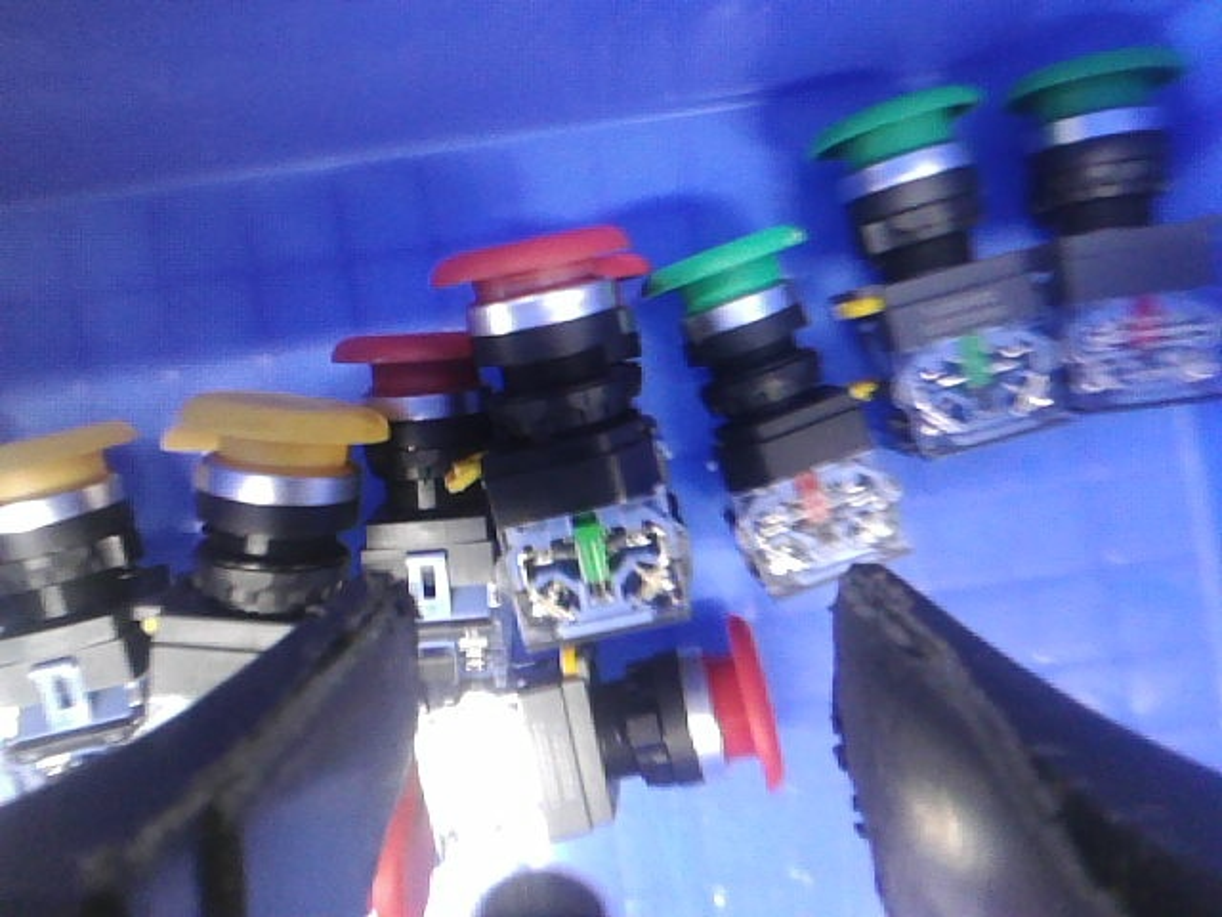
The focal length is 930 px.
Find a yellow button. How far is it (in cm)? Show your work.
Position in the image: (58, 463)
Opposite edges: (61, 433), (73, 487)
Span in pixels = √((73 - 61)² + (487 - 433)²) = 55 px
Physical span ≈ 1.2 cm
Distance = focal length · physical span / span in pixels = 930 · 1.2 / 55 = 20.3 cm
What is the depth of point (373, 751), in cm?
10.1
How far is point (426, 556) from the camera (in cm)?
19.8
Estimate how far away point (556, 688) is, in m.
0.205
